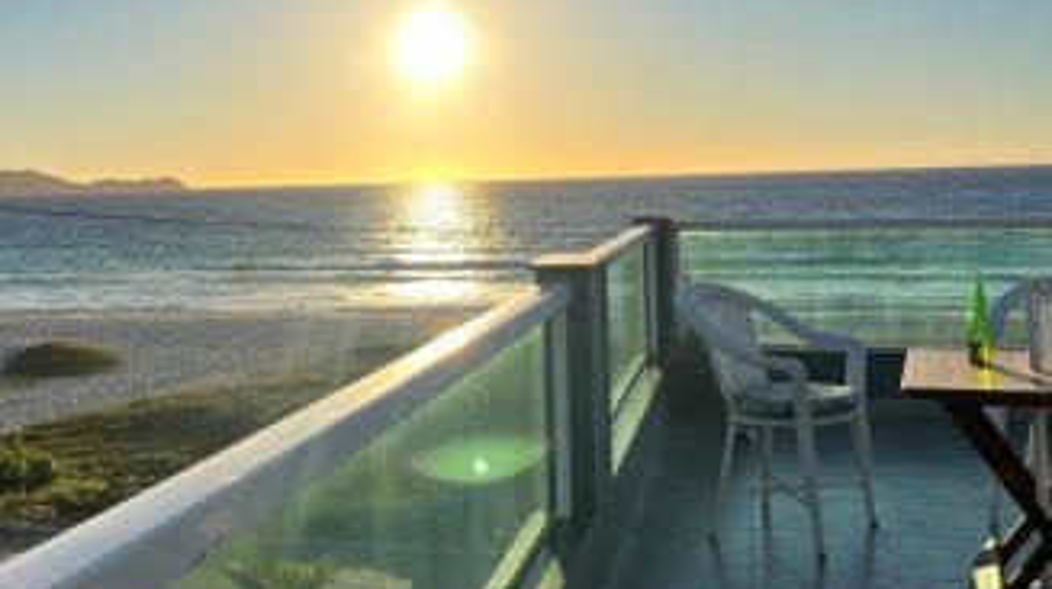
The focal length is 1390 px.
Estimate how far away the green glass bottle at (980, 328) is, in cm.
443.4
